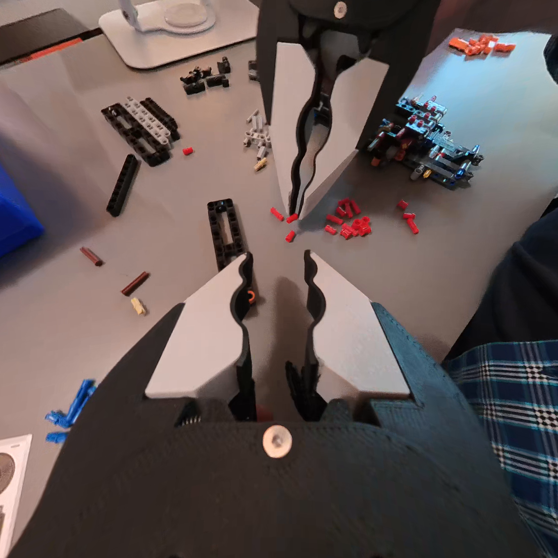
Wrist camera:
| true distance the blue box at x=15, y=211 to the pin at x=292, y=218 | 7.8 inches |
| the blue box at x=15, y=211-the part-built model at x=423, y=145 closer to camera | the blue box |
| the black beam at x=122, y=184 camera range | 8.6 inches |
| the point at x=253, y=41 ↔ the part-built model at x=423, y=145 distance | 11.7 inches |
